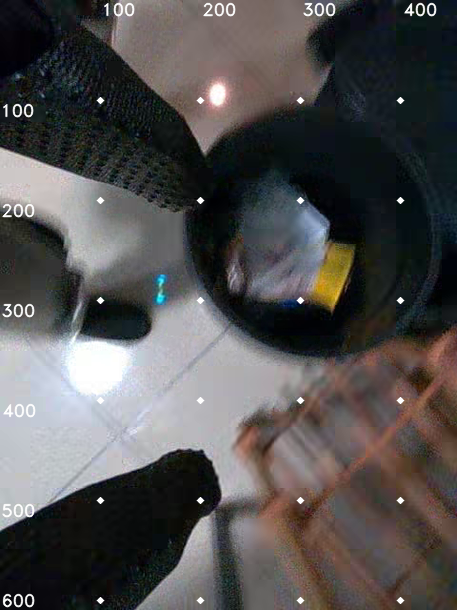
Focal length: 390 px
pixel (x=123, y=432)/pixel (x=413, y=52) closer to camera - pixel (x=413, y=52)
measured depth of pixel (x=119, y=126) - 65 mm
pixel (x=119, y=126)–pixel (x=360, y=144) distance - 371 mm
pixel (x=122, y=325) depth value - 573 mm
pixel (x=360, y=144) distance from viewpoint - 381 mm
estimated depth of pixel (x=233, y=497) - 573 mm
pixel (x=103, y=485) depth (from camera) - 87 mm
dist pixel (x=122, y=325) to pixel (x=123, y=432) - 162 mm
